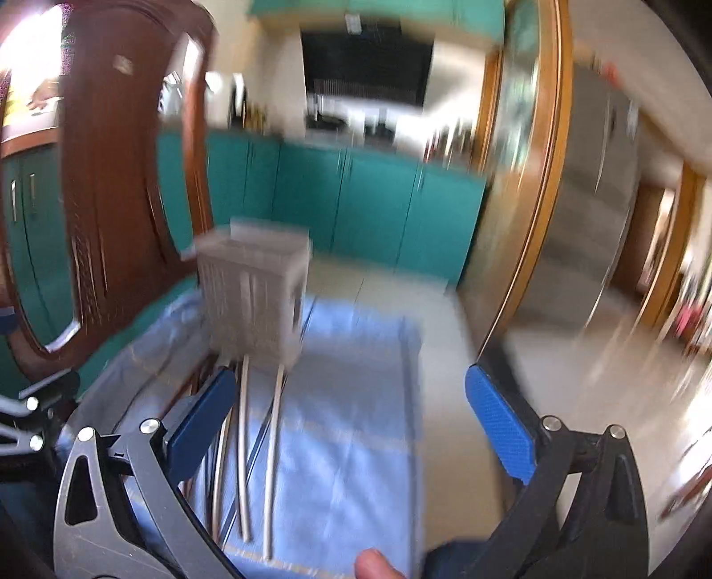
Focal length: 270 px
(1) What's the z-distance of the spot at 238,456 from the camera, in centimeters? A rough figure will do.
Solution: 24
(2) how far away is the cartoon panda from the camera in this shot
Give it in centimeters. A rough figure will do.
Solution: can't see any cartoon panda
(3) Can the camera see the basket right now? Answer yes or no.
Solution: yes
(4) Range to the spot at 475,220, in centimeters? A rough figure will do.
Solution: 160
